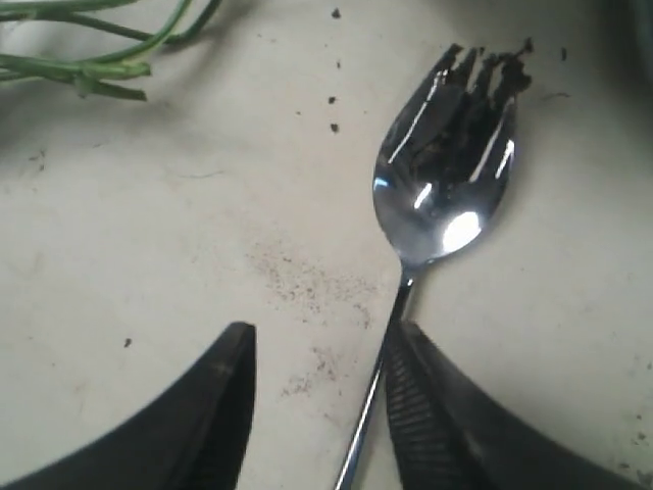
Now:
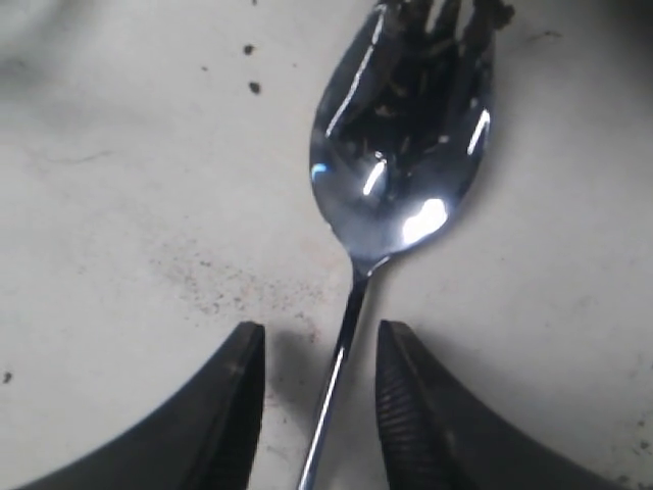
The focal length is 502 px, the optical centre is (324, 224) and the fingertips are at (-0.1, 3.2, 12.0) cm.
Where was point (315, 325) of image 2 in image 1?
[369, 314]
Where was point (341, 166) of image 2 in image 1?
[399, 185]
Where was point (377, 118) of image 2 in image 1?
[426, 153]
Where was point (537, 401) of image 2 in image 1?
[548, 392]
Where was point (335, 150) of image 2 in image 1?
[396, 172]
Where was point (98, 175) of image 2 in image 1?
[213, 188]
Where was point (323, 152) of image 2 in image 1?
[387, 173]
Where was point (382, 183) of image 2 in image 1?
[428, 200]
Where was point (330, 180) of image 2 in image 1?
[389, 196]
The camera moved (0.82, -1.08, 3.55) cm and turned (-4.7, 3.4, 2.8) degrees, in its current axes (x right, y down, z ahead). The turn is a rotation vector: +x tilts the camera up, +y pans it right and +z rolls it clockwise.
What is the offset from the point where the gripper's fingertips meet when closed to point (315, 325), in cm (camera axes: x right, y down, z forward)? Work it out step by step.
Same point in image 1: (369, 314)
Lens distortion: small
Without the rotation = (369, 314) rotated by (4.7, -3.4, -2.8) degrees = (342, 270)
Disparity in y = 270 - 325 = -55 px
Pixels from centre = 270 - 224 = 46 px
Depth = (focal length * move down - pixels from centre * move ahead) / disparity = (502 * (-1.08) - 46 * 3.55) / (-55) = (-542.16 - 163.3) / (-55) = -705.46 / (-55) = 12.8 cm
Right of the camera = (x - centre x) * depth / focal length = (315 - 324) * 12.8 / 502 = -0.2 cm
Down from the camera = (y - centre y) * depth / focal length = (325 - 224) * 12.8 / 502 = 2.6 cm
Offset = (right, down, depth) - fingertips = (-0.2, 2.6, 12.8) - (-0.1, 3.2, 12.0) = (-0.1, -0.6, 0.8) cm
Would closing now pinch that exact spot? maybe
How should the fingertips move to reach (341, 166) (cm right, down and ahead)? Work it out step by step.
Same point in image 1: (399, 185)
Lens distortion: small
Without the rotation = (399, 185) rotated by (4.7, -3.4, -2.8) degrees = (366, 141)
Disparity in x = 366 - 341 = 25 px
Pixels from centre = 366 - 324 = 42 px
Depth = (focal length * move right - pixels from centre * move ahead) / disparity = (502 * 0.82 - 42 * 3.55) / 25 = (411.64 - 149.1) / 25 = 262.54 / 25 = 10.5 cm
Right of the camera = (x - centre x) * depth / focal length = (341 - 324) * 10.5 / 502 = 0.4 cm
Down from the camera = (y - centre y) * depth / focal length = (166 - 224) * 10.5 / 502 = -1.2 cm
Offset = (right, down, depth) - fingertips = (0.4, -1.2, 10.5) - (-0.1, 3.2, 12.0) = (0.5, -4.4, -1.5) cm
Would closing now pinch that exact spot? no
